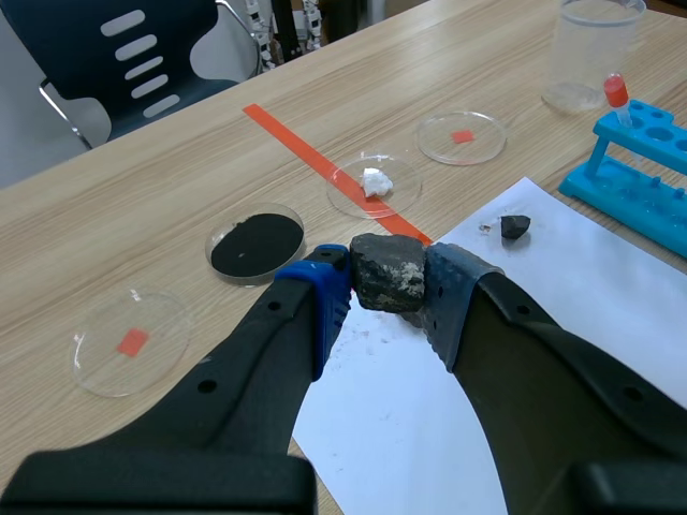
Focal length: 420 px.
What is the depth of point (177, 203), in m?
0.417
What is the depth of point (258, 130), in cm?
48.5
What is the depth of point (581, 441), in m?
0.076
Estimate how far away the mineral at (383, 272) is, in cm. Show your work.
True span ≈ 2.4 cm
Endpoints: (351, 272), (424, 274)
Apparent span = √((424 - 351)² + (274 - 272)²) = 73 px
Distance = focal length · true span / apparent span = 420 · 2.4 / 73 = 13.8 cm
